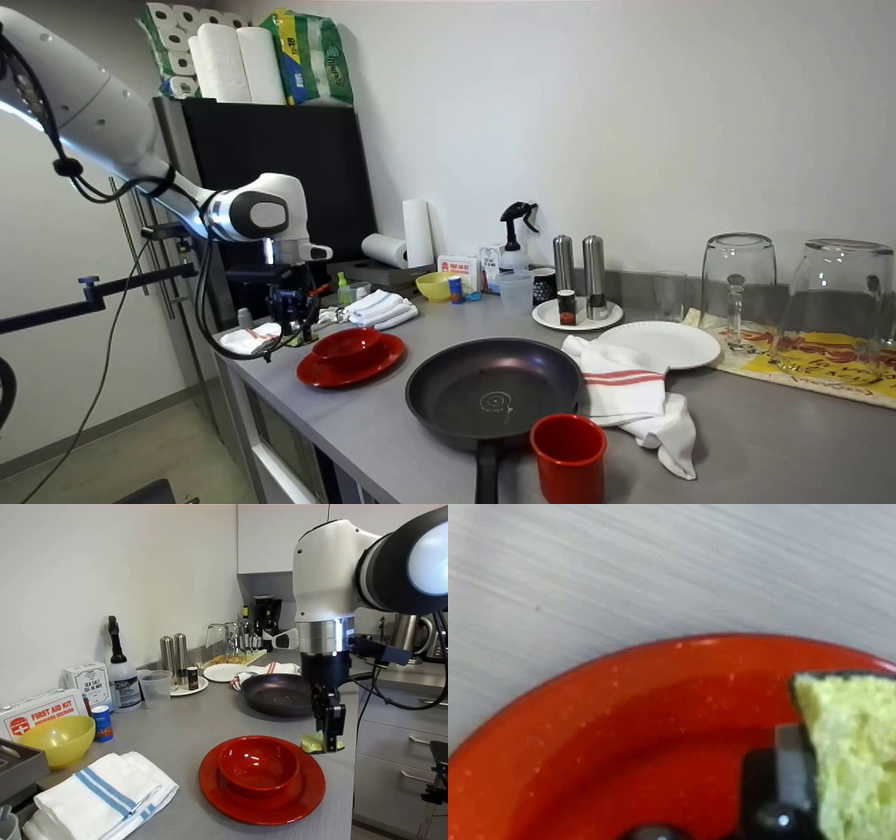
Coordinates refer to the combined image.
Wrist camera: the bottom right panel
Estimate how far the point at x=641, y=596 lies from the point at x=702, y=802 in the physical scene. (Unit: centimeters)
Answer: 7.6 cm
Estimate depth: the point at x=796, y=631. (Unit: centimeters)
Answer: 27.5 cm
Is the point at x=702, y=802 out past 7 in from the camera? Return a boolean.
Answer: true
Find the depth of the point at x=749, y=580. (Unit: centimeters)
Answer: 27.3 cm
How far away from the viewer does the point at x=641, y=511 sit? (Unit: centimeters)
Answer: 27.1 cm
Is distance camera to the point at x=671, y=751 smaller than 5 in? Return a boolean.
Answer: false
